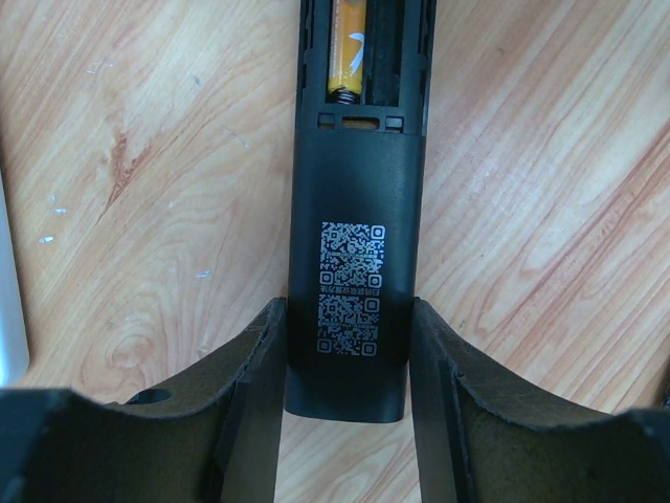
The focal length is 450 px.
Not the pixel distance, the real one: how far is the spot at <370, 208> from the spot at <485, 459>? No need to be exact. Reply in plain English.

As the crow flies, the spot at <370, 208> to the spot at <485, 459> is 79 millimeters.

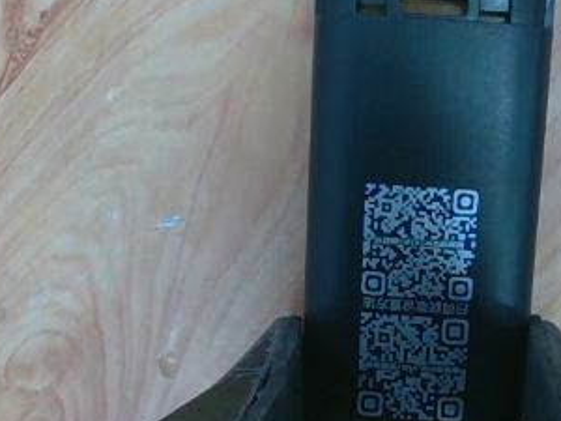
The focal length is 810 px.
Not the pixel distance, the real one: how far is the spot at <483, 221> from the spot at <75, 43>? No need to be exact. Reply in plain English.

As the crow flies, the spot at <483, 221> to the spot at <75, 43> is 81 millimeters.

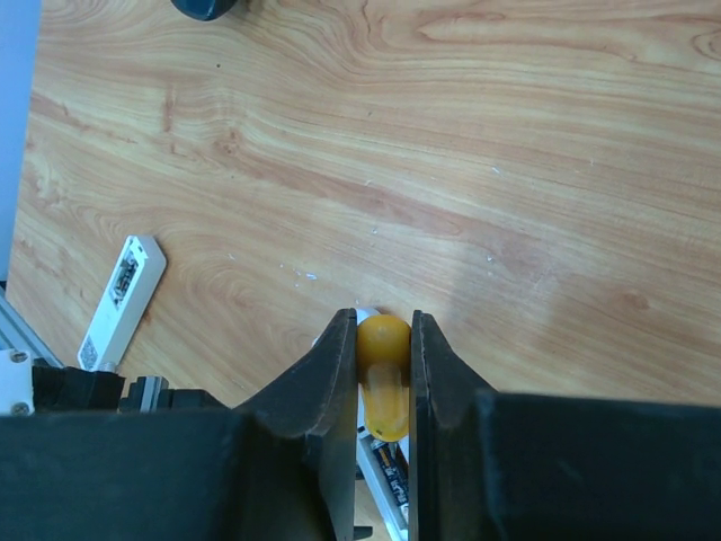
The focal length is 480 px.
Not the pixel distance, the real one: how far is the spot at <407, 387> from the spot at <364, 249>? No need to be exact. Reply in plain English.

As the crow flies, the spot at <407, 387> to the spot at <364, 249> is 149 millimeters.

